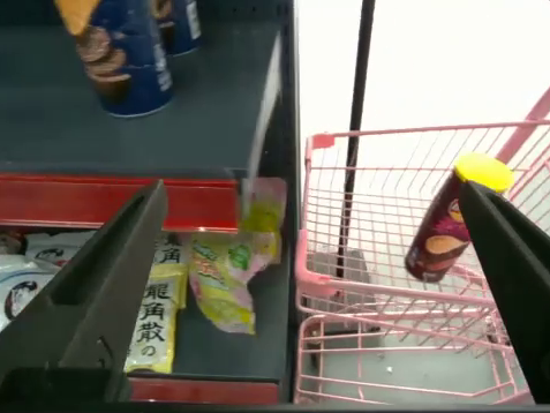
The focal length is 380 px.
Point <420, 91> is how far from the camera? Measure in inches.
roughly 78.5 inches
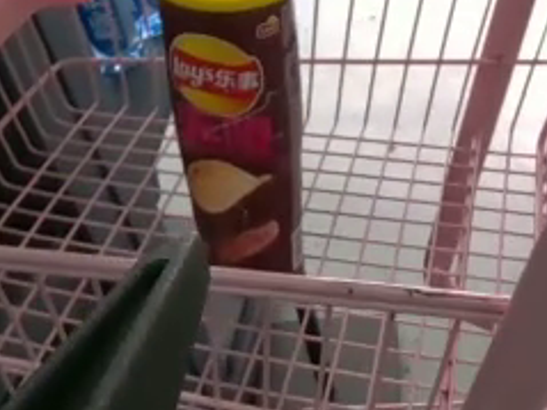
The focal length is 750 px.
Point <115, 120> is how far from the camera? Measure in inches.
roughly 27.2 inches
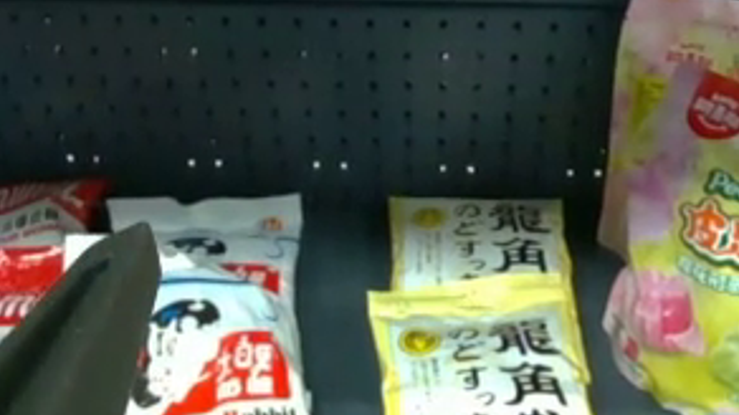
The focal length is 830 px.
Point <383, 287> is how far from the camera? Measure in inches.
roughly 22.1 inches
